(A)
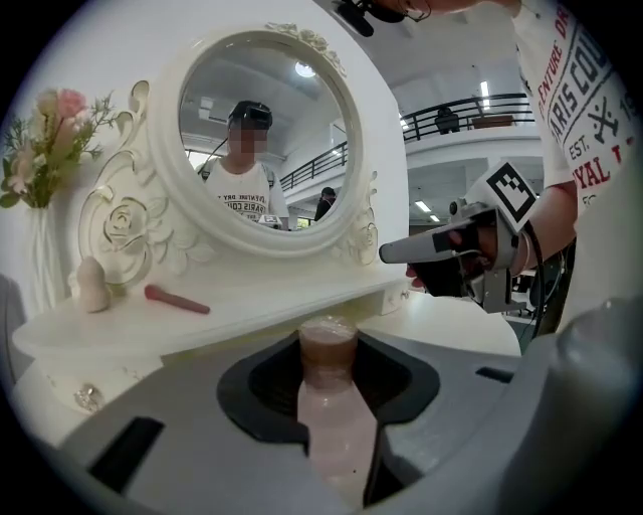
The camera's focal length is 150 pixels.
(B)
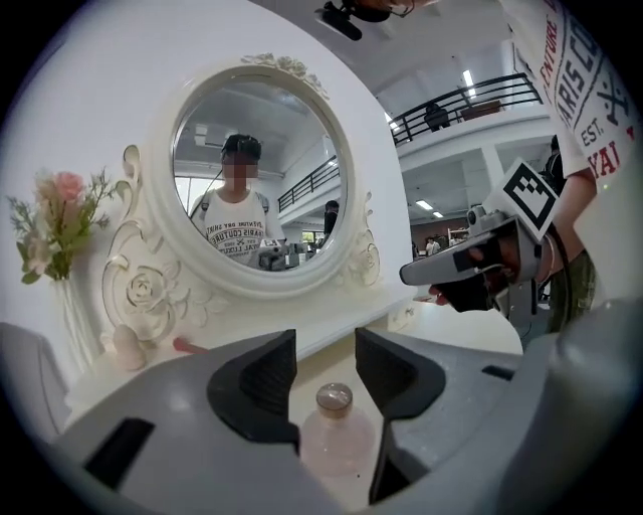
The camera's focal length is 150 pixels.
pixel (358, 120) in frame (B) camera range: 20.0 inches
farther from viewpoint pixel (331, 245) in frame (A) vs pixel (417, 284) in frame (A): Pixel (331, 245) in frame (A)
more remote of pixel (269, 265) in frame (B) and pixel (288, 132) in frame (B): Pixel (288, 132) in frame (B)
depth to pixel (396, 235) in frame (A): 25.7 inches
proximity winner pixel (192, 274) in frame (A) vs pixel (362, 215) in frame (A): Pixel (192, 274) in frame (A)
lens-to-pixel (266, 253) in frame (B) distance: 12.1 inches
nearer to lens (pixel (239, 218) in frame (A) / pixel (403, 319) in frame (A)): Pixel (239, 218) in frame (A)
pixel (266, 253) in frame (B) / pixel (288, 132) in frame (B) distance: 13.8 inches
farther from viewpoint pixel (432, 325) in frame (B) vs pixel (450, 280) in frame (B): Pixel (432, 325) in frame (B)
